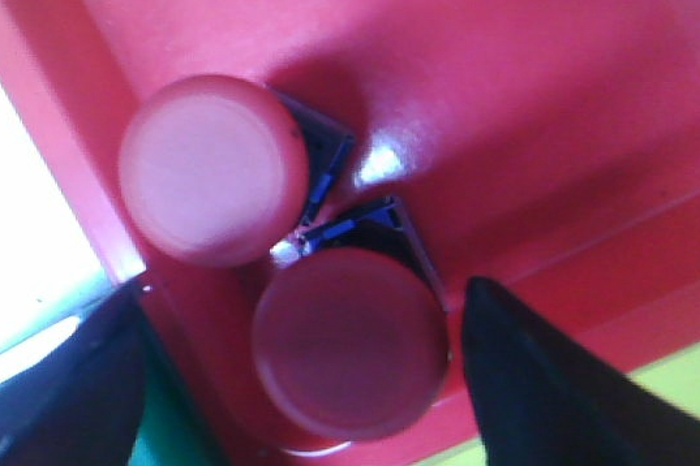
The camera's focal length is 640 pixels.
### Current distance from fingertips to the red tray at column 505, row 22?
113mm

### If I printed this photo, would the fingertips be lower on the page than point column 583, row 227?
yes

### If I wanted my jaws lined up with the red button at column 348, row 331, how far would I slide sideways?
7mm to the right

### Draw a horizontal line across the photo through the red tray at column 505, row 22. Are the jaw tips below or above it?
below

